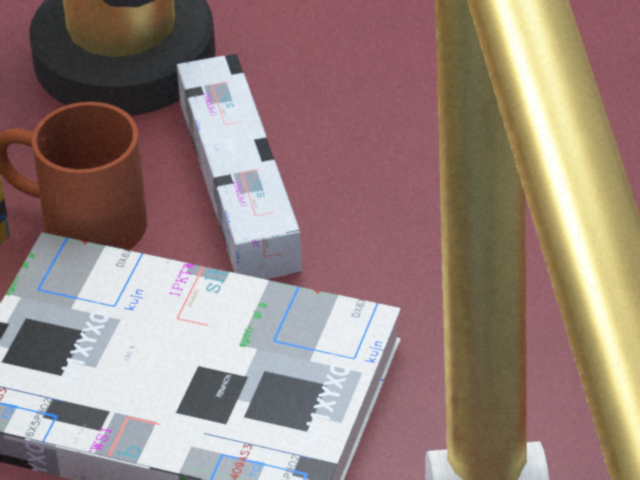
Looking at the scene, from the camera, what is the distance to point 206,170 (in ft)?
5.091

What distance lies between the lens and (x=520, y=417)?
47.20 inches

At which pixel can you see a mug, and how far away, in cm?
(84,194), 147.8 cm

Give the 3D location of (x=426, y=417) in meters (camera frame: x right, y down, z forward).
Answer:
(0.065, 0.109, 1.415)

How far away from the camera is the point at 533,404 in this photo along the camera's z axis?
142.1 centimetres

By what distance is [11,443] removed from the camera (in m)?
1.381

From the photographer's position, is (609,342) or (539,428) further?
(539,428)

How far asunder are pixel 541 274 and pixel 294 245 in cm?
16.2

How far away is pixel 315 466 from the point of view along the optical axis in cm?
135.2

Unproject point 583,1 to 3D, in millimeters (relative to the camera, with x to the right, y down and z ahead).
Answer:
(194, -176, 1701)

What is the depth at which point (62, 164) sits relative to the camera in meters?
1.537

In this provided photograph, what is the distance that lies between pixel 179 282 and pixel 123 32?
22.4 centimetres

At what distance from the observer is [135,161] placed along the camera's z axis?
1490 mm

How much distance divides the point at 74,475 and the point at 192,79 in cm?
33.1

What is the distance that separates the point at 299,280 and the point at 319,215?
0.062 m

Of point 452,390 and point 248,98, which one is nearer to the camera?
point 452,390

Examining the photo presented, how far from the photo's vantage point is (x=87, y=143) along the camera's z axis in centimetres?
153.5
